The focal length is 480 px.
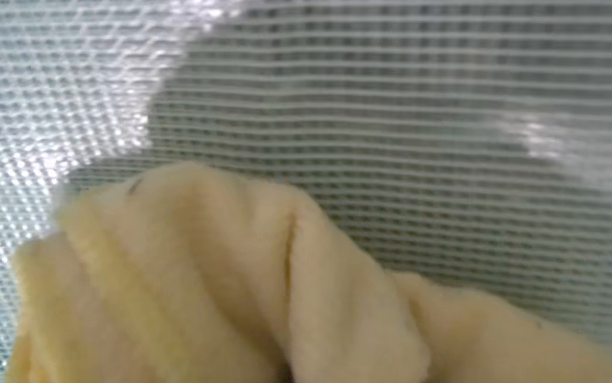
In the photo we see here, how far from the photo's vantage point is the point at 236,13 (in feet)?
0.282

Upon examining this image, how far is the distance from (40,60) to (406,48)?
0.254 feet

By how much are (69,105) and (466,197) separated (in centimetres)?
8.8

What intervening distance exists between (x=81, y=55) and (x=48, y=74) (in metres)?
0.010

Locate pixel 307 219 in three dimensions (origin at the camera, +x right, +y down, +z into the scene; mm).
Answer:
(1, 4, 84)

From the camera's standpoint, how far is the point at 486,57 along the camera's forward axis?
0.262ft

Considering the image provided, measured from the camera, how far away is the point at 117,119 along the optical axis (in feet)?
0.353

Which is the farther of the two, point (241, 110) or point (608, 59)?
point (241, 110)

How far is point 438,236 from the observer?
0.350 ft

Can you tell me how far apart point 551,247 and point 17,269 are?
0.102 meters

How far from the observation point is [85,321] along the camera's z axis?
0.274 feet

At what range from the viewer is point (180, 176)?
86mm

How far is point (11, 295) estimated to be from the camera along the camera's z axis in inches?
6.30

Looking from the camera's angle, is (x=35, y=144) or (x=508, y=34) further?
(x=35, y=144)

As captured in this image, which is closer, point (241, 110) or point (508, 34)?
point (508, 34)

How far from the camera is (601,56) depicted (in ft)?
0.246

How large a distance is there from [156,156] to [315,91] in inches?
1.65

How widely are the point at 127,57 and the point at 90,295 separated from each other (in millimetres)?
43

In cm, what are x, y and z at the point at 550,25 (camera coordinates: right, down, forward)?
(4.1, -2.6, 7.4)

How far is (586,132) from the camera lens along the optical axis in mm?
83

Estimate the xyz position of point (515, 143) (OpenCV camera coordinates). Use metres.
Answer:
(0.040, -0.009, 0.089)
